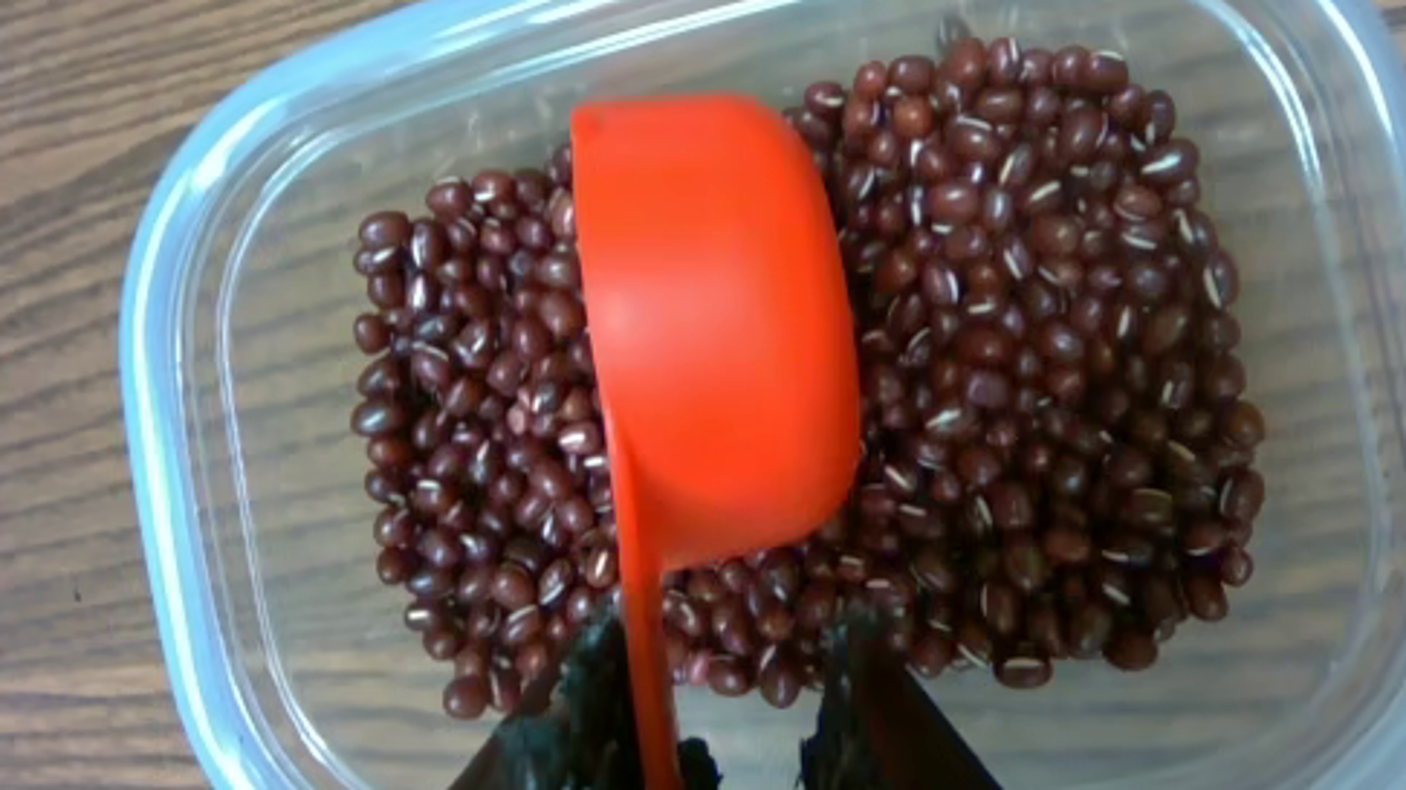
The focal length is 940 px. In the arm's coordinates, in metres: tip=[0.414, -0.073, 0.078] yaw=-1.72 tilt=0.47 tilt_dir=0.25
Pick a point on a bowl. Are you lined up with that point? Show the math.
Bowl: at (1190, 774)
Going straight down, the gripper lands at: (812, 549)
Error right in the picture ≈ 0.063 m
Error up in the picture ≈ -0.044 m
Picture right, in the arm's axes = (cos(yaw), sin(yaw)) = (cos(-1.72), sin(-1.72)) = (-0.149, -0.989)
Picture up, in the arm's axes = (-sin(yaw), cos(yaw)) = (0.989, -0.149)
Move = error right · picture right + error up · picture up = 0.063 · (-0.149, -0.989) + (-0.044) · (0.989, -0.149) = (-0.053, -0.056) m
Target = tip + move = (0.414, -0.073) + (-0.053, -0.056) = (0.361, -0.129) m
Distance to move = √((-0.053)² + (-0.056)²) = 0.077 m
Lined up (within 0.02 m)? 0.077 ≥ 0.02, so no
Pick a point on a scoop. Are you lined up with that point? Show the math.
Scoop: at (713, 279)
Going straight down, the gripper lands at: (812, 549)
Error right in the picture ≈ -0.005 m
Error up in the picture ≈ 0.039 m
Picture right, in the arm's axes = (cos(yaw), sin(yaw)) = (cos(-1.72), sin(-1.72)) = (-0.149, -0.989)
Picture up, in the arm's axes = (-sin(yaw), cos(yaw)) = (0.989, -0.149)
Move = error right · picture right + error up · picture up = -0.005 · (-0.149, -0.989) + 0.039 · (0.989, -0.149) = (0.039, -0.001) m
Target = tip + move = (0.414, -0.073) + (0.039, -0.001) = (0.453, -0.074) m
Distance to move = √(0.039² + (-0.001)²) = 0.039 m
Lined up (within 0.02 m)? 0.039 ≥ 0.02, so no
